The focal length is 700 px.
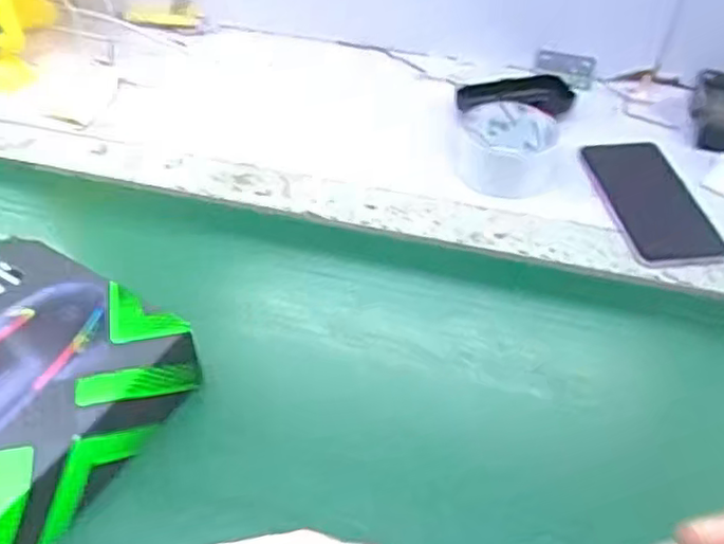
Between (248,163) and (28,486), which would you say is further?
(248,163)

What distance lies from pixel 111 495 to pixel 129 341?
90 millimetres

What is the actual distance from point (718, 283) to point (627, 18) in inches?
11.51

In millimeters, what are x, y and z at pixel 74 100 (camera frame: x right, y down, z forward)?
(-282, -169, 687)

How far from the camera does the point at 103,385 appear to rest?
389 mm

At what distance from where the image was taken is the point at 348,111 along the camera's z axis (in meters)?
0.666

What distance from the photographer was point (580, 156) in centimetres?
62.6

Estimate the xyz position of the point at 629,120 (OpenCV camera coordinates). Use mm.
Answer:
(256, -145, 674)

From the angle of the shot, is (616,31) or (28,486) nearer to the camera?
(28,486)

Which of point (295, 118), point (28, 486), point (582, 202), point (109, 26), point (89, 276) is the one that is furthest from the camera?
point (109, 26)

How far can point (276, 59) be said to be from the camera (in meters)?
0.741

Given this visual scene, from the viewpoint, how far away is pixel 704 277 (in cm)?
54.1

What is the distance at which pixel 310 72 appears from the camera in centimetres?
72.2

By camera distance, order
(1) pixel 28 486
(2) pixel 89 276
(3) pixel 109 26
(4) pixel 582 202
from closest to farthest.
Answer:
(1) pixel 28 486, (2) pixel 89 276, (4) pixel 582 202, (3) pixel 109 26

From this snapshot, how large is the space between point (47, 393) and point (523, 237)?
35.8 centimetres

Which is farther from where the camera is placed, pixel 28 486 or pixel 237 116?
pixel 237 116

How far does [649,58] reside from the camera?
0.685 m

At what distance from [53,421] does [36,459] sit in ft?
0.073

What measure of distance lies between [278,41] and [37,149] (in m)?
0.280

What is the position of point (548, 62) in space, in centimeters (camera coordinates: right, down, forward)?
(19.1, -21.4, 72.1)

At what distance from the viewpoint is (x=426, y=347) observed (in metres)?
0.478

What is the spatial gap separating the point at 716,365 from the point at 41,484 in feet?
1.716

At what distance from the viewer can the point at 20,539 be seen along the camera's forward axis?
355 mm
